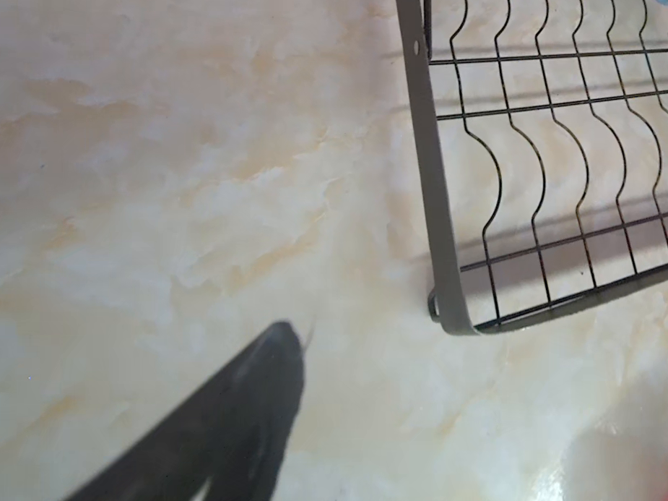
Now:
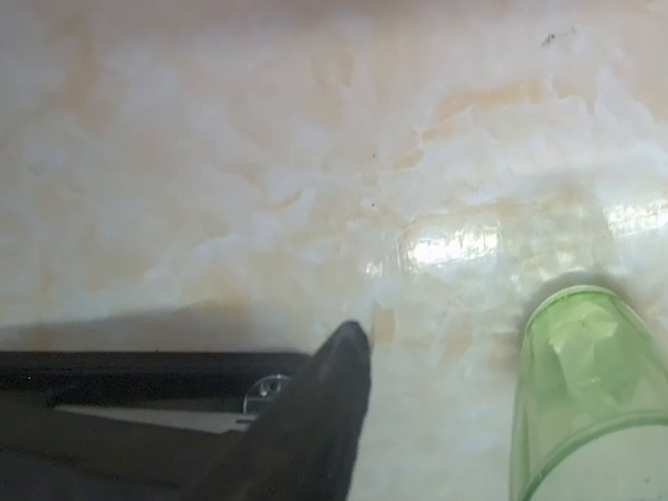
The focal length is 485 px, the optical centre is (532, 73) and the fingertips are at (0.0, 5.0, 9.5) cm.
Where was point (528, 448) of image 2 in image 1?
out of view
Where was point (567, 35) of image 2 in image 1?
[338, 498]
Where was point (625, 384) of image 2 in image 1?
out of view
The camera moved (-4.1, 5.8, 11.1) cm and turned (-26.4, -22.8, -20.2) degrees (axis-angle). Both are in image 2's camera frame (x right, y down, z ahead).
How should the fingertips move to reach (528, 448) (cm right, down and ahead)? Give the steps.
Same point in image 1: out of view, so can't triangulate
Estimated depth ~ 16.1 cm
Right of the camera ~ -0.1 cm
Down from the camera ~ 11.6 cm
From the fingertips = (right, down, depth) - fingertips = (-0.1, 11.6, 16.1) - (0.0, 5.0, 9.5) = (-0.1, 6.6, 6.6) cm
Is that point where the fingertips would close? no
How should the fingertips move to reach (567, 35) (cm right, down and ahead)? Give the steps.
Same point in image 1: (338, 498)
Lens distortion: small, but non-square pixels can throw off triangulation
Estimated depth ~ 22.2 cm
Right of the camera = (x - centre x) * depth / focal length = (567 - 532) * 22.2 / 485 = 1.6 cm
Down from the camera = (y - centre y) * depth / focal length = (35 - 73) * 22.2 / 485 = -1.7 cm
From the fingertips = (right, down, depth) - fingertips = (1.6, -1.7, 22.2) - (0.0, 5.0, 9.5) = (1.6, -6.7, 12.7) cm
Is that point where the fingertips would close? no
